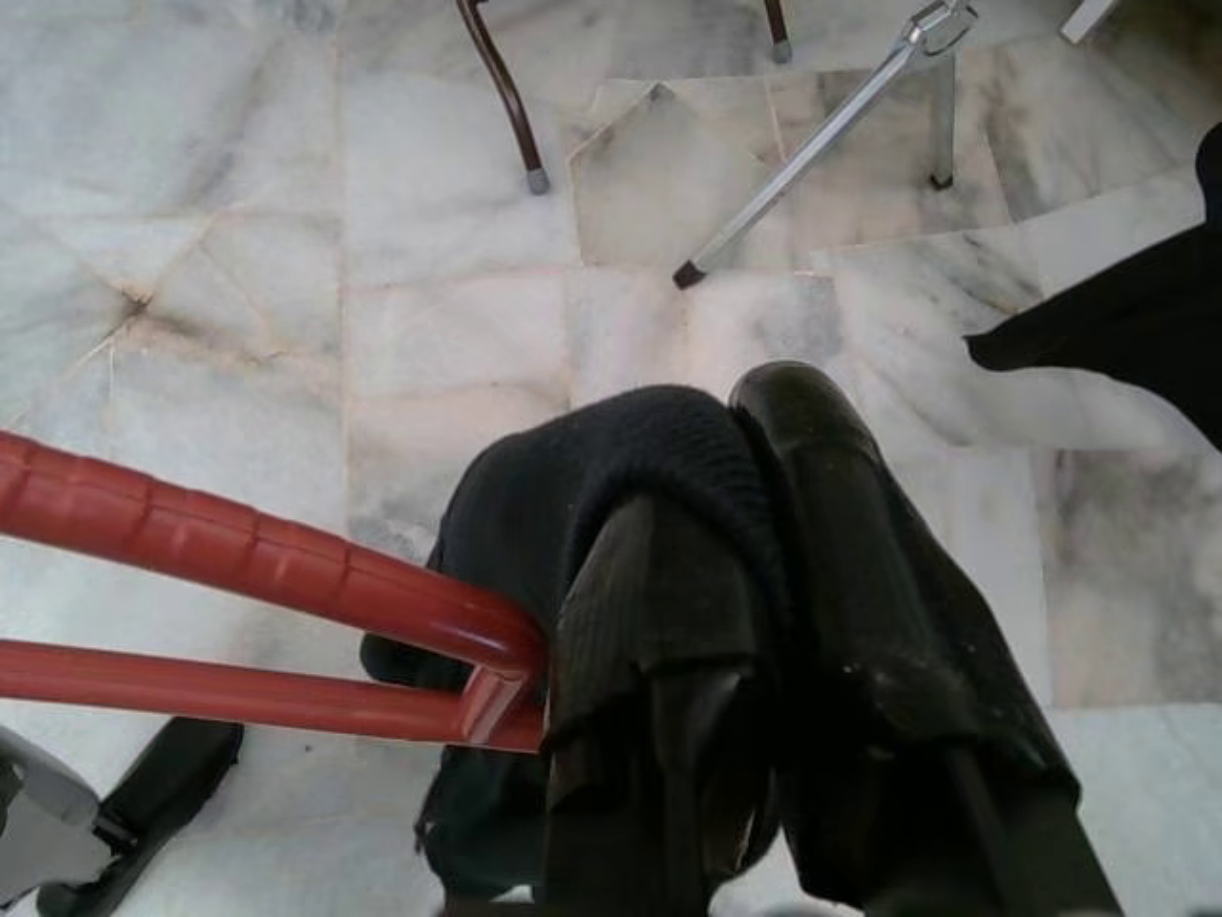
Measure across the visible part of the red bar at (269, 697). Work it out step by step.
Real size ≈ 1.1 cm
Edges: (267, 724), (272, 672)
Size in pixels = √((272 - 267)² + (724 - 672)²) = 52 px
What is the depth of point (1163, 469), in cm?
93.2
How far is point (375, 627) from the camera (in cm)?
11.0
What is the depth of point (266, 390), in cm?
79.3
